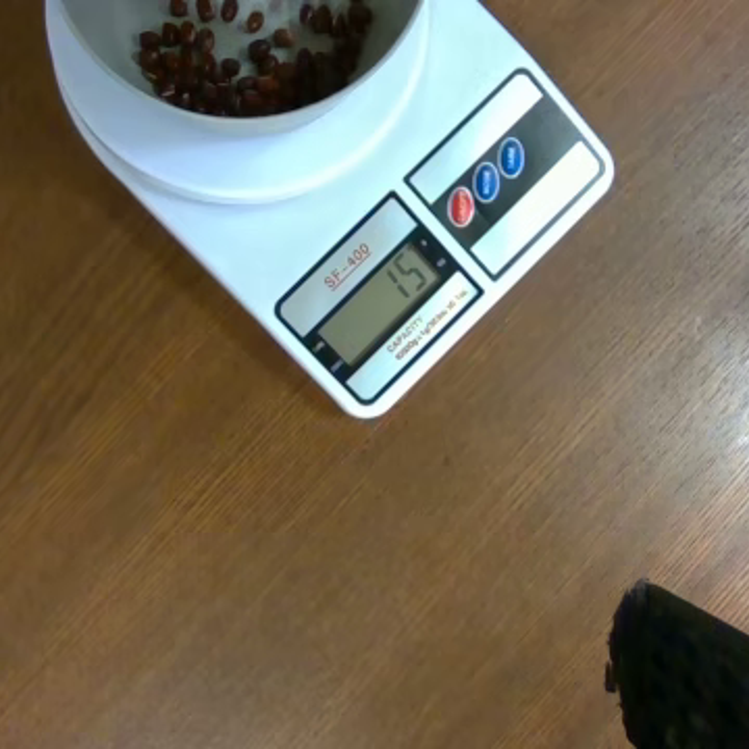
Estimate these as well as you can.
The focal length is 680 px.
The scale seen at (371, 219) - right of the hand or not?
yes
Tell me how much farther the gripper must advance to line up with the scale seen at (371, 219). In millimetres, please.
198 mm
